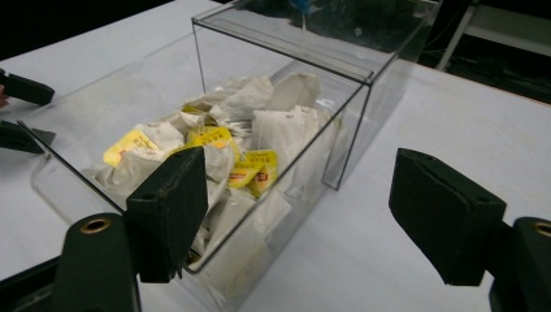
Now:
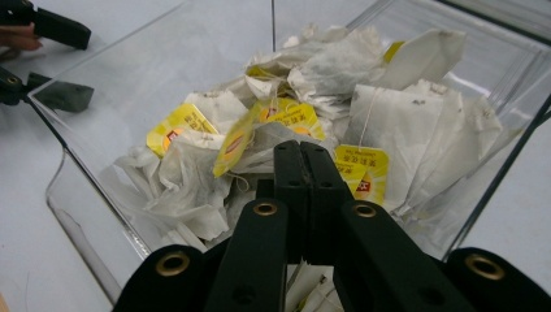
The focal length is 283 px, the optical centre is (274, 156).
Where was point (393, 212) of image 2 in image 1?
[285, 193]
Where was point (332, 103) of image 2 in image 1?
[242, 126]
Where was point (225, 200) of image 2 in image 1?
hidden
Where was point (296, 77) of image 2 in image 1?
[216, 110]
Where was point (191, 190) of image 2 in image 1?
[135, 183]
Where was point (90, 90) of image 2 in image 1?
[52, 133]
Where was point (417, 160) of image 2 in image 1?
[294, 154]
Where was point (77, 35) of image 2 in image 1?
[41, 94]
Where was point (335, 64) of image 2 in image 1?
[243, 100]
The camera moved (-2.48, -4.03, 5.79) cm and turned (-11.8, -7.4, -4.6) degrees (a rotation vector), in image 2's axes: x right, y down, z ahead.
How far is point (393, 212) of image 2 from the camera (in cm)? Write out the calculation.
Match in image 1: (285, 193)
Lens distortion: small
Corrected for the turn = (285, 193) rotated by (11.8, 7.4, 4.6) degrees = (321, 137)
Parallax in y = 137 - 212 = -75 px
Pixels from centre = 137 - 156 = -19 px
Depth = (focal length * move down - pixels from centre * move ahead) / parallax = (283 * (-4.03) - (-19) * 5.79) / (-75) = (-1140.49 - (-110.01)) / (-75) = -1030.48 / (-75) = 13.7 cm
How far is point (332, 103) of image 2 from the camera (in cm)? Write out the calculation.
Match in image 1: (242, 126)
Lens distortion: small
Corrected for the turn = (242, 126) rotated by (11.8, 7.4, 4.6) degrees = (283, 64)
Parallax in x = 283 - 332 = -49 px
Pixels from centre = 283 - 274 = 9 px
Depth = (focal length * move right - pixels from centre * move ahead) / parallax = (283 * (-2.48) - 9 * 5.79) / (-49) = (-701.84 - 52.11) / (-49) = -753.95 / (-49) = 15.4 cm
